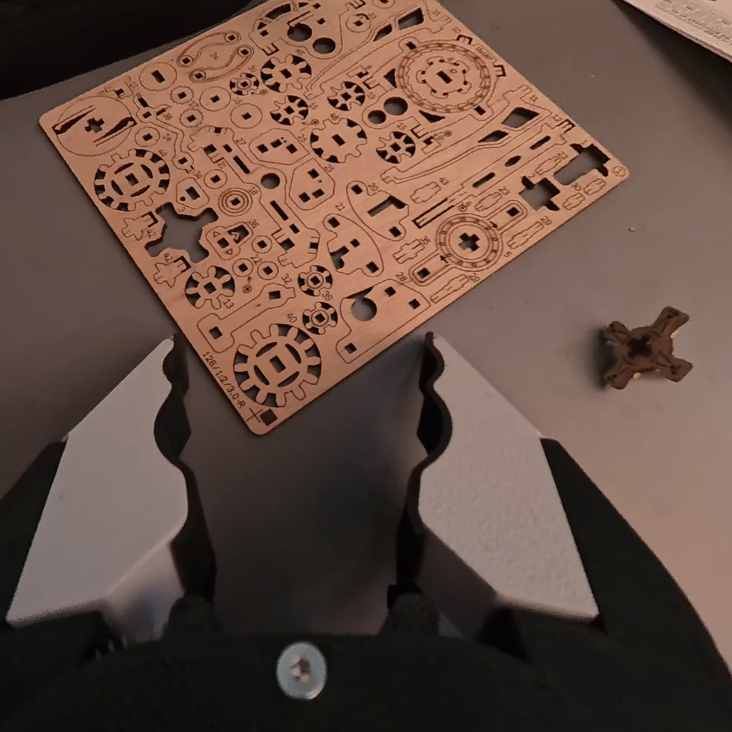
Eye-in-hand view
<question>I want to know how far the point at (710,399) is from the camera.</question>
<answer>I'd say 166 mm.</answer>
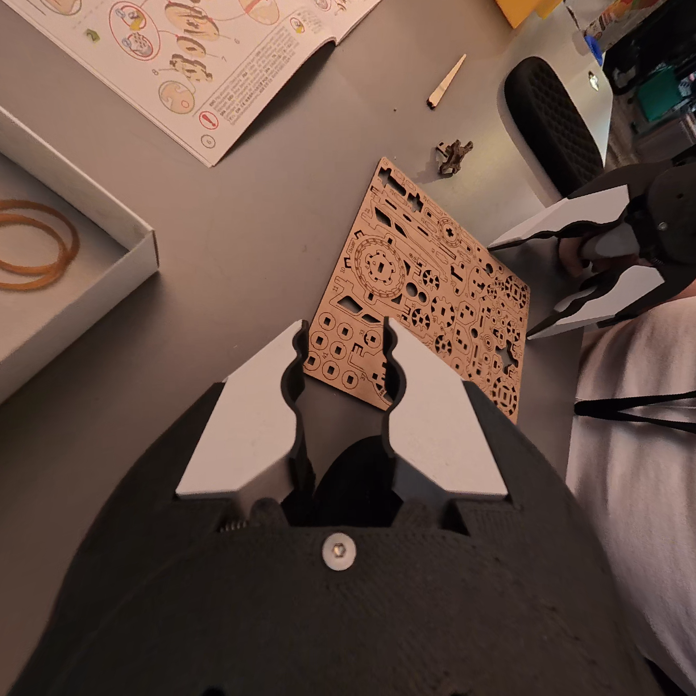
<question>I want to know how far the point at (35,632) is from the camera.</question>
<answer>I'd say 92 mm.</answer>
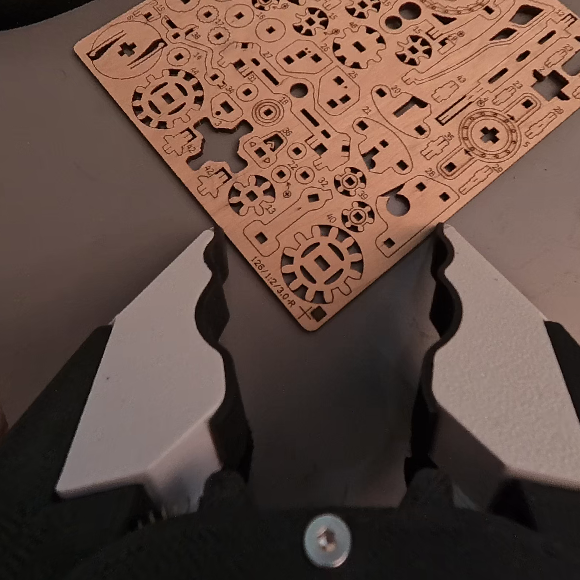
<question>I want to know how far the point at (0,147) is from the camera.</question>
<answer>I'd say 176 mm.</answer>
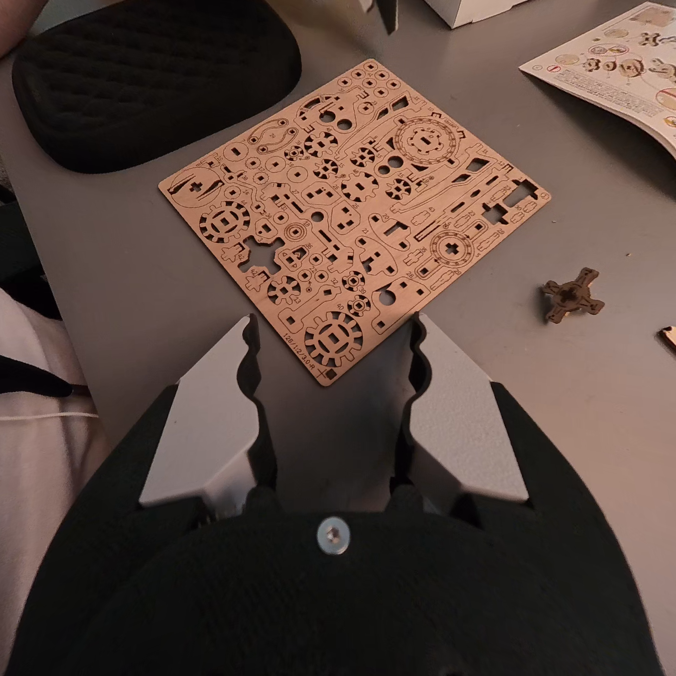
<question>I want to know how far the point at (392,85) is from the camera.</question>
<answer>I'd say 201 mm.</answer>
